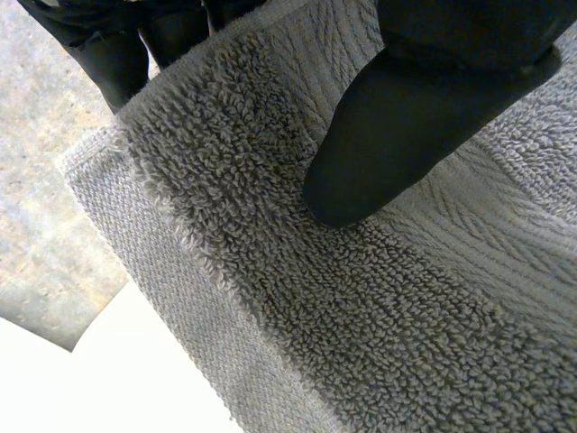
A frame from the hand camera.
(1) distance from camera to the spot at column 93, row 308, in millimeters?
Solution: 549 mm
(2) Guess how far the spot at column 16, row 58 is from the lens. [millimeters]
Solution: 440 mm
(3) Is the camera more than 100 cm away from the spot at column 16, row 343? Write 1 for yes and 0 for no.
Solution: 0
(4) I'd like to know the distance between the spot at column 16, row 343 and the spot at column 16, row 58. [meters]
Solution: 0.372 m
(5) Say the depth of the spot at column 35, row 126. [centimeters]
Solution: 46.5 cm
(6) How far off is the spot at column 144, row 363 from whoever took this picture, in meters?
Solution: 0.359 m
